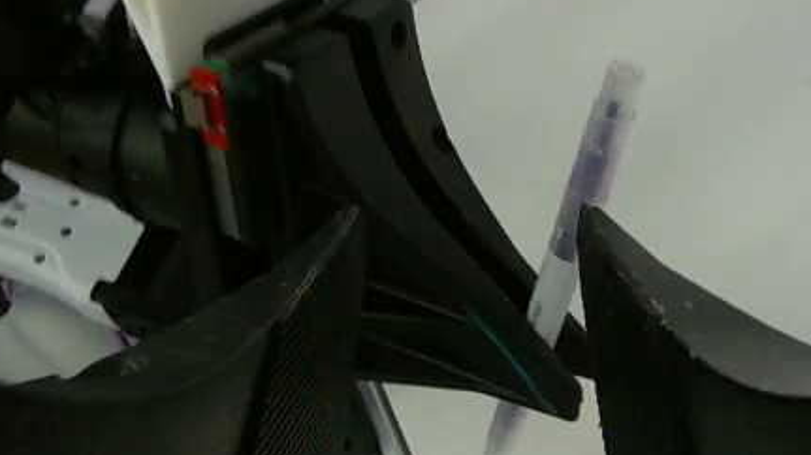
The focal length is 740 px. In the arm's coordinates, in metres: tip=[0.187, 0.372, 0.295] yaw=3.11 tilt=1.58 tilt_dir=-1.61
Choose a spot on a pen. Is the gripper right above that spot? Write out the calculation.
Pen: pixel (550, 309)
Where the gripper would land: (575, 355)
Error right in the image ≈ -0.001 m
Error up in the image ≈ 0.007 m
Image right, in the arm's axes = (cos(yaw), sin(yaw)) = (cos(3.11), sin(3.11)) = (-1.000, 0.032)
Image up, in the arm's axes = (-sin(yaw), cos(yaw)) = (-0.032, -1.000)
Move = error right · image right + error up · image up = -0.001 · (-1.000, 0.032) + 0.007 · (-0.032, -1.000) = (0.001, -0.007) m
New position = tip + move = (0.187, 0.372) + (0.001, -0.007) = (0.188, 0.365) m
Length of the move = √(0.001² + (-0.007)²) = 0.007 m
Lined up (within 0.02 m)? 0.007 < 0.02, so yes
